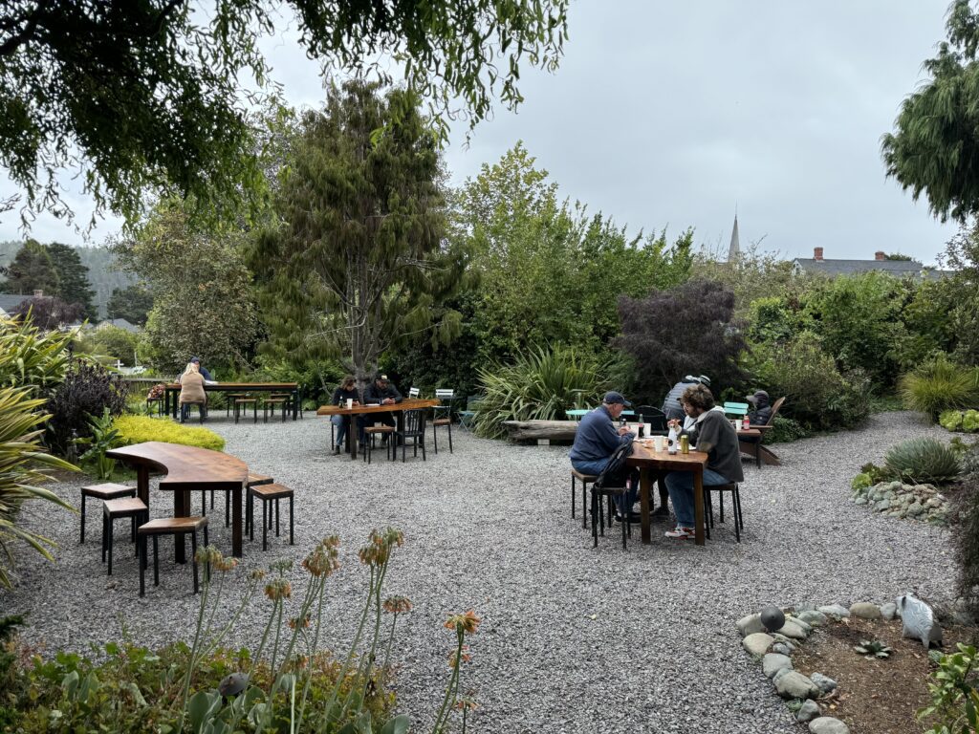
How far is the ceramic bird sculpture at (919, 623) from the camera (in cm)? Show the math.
Endpoints: (913, 594), (926, 647)
Actual size ≈ 30.9 cm
Size in pixels = √((926 - 913)² + (647 - 594)²) = 55 px
Focal length ≈ 720 px
Depth = focal length · actual size / size in pixels = 720 · 30.9 / 55 = 404.5 cm
